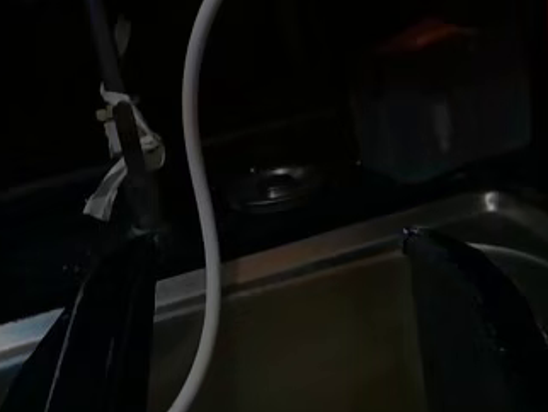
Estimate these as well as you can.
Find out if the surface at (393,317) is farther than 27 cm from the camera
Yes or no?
Yes

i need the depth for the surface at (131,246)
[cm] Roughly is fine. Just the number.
10

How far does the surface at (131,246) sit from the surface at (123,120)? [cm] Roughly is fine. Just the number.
38

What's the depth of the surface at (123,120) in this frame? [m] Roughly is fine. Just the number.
0.46

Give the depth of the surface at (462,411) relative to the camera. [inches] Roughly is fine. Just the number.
3

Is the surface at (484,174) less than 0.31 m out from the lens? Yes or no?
No

